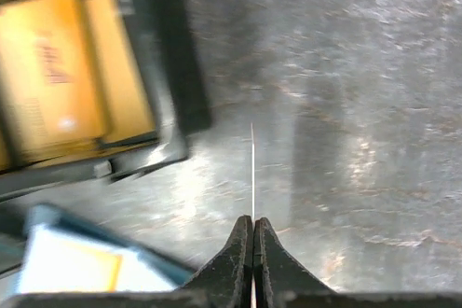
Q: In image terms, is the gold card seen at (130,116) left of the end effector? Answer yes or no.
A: Yes
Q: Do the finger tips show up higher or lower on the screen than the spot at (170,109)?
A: The finger tips are lower in the 2D image.
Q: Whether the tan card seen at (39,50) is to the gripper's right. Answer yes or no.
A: No
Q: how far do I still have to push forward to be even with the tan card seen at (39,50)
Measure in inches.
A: Approx. 4.9in.
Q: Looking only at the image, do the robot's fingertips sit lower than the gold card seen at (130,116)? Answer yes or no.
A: Yes.
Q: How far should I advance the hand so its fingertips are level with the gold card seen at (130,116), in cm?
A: 9.8cm ahead.
